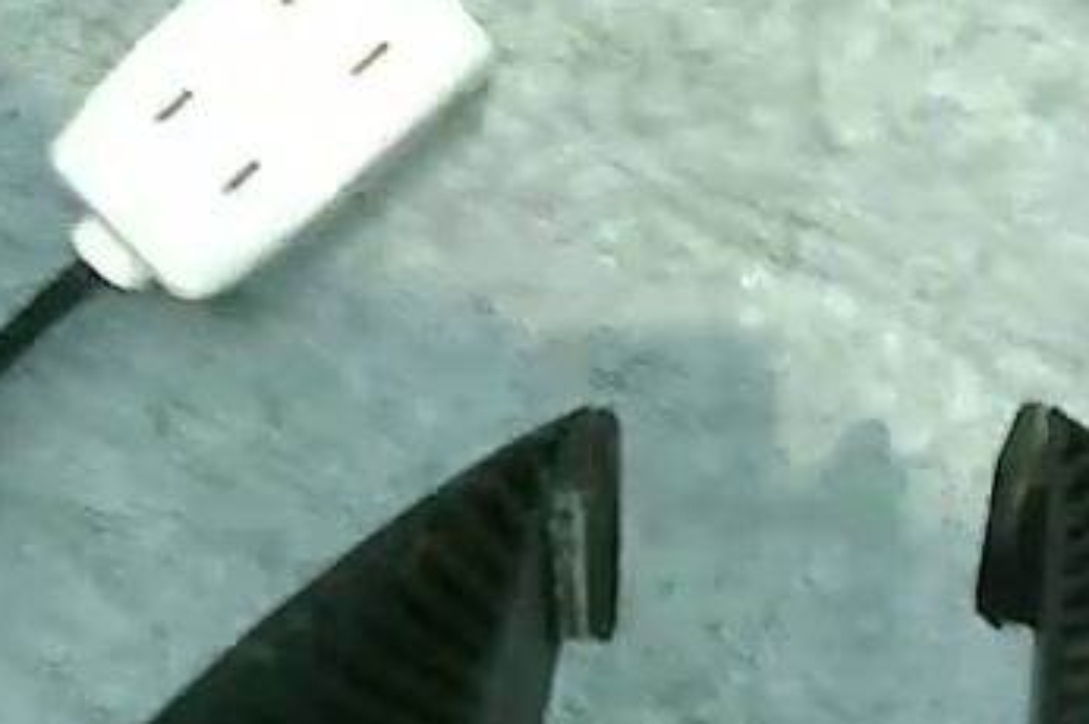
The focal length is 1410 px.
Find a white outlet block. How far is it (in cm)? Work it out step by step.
Location: (272, 92)
Endpoints: (170, 10), (336, 203)
Size in pixels = √((336 - 170)² + (203 - 10)²) = 255 px
Actual size ≈ 3.0 cm
Distance from the camera = focal length · actual size / size in pixels = 1410 · 3.0 / 255 = 16.6 cm
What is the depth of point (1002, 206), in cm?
21.0
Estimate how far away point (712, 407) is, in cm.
21.6
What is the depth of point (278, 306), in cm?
20.4
